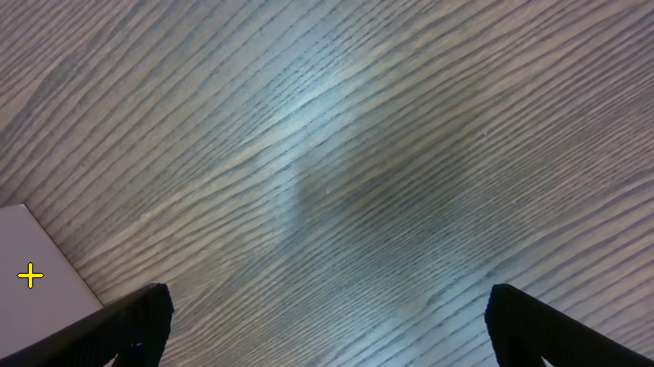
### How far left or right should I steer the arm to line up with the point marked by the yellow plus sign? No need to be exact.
Left: 20 cm

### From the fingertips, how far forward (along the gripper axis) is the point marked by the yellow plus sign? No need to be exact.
10 cm

